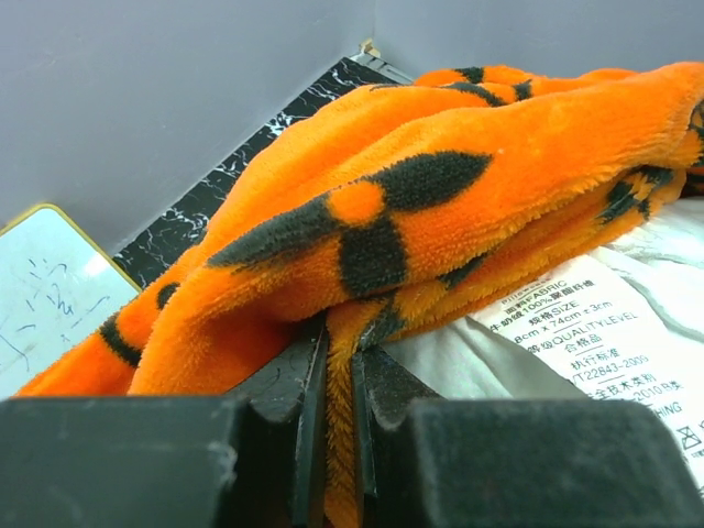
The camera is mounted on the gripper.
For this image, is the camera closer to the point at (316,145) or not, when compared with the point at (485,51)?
yes
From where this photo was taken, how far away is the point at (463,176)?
0.09 m
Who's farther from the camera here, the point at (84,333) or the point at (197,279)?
the point at (84,333)
